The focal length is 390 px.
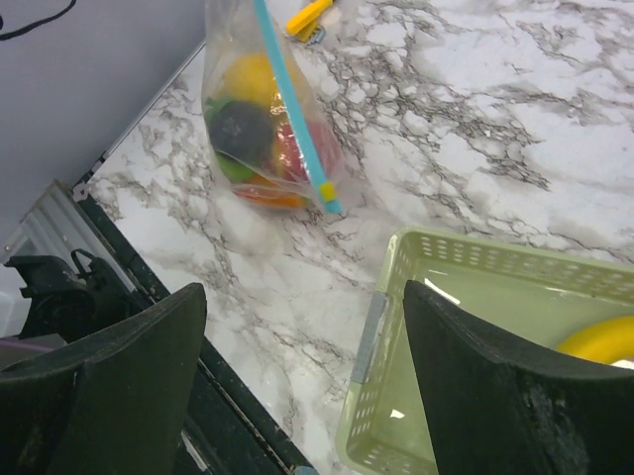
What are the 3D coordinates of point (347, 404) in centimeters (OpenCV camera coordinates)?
(2.3, 13.8, 32.4)

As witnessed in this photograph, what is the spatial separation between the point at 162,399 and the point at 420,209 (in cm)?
37.4

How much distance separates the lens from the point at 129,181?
599 millimetres

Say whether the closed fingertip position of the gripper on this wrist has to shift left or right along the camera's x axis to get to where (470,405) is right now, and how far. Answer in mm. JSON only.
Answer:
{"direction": "right", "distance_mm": 38}

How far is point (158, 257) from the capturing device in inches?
21.19

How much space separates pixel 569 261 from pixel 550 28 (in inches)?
12.22

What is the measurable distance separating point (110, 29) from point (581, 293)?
69.5cm

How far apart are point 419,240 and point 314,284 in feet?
0.466

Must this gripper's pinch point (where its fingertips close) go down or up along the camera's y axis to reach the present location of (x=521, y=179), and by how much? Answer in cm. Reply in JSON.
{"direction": "up", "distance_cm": 8.3}

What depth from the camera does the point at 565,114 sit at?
415 mm

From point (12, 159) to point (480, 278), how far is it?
67.9cm

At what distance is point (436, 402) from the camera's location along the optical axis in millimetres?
107

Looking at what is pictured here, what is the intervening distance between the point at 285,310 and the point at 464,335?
37.7 centimetres

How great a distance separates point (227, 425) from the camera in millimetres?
439

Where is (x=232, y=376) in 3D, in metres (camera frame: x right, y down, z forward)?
(-0.103, 0.161, 0.456)

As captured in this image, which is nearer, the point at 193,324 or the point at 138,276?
the point at 193,324

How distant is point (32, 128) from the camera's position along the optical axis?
1.895 feet

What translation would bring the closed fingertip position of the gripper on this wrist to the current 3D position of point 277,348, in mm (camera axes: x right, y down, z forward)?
(-42, 106, 296)

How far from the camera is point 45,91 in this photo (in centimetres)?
56.1

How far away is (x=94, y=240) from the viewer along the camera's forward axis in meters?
0.587

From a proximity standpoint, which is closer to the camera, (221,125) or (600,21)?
(221,125)

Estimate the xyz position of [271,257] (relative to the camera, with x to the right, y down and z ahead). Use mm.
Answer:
(-59, 22, 481)

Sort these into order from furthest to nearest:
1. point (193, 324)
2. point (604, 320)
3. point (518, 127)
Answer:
1. point (518, 127)
2. point (604, 320)
3. point (193, 324)

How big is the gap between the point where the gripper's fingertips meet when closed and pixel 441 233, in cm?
22.1

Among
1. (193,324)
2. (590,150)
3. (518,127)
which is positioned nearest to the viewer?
(193,324)

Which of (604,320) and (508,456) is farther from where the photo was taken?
(604,320)

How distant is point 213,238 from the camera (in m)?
0.517
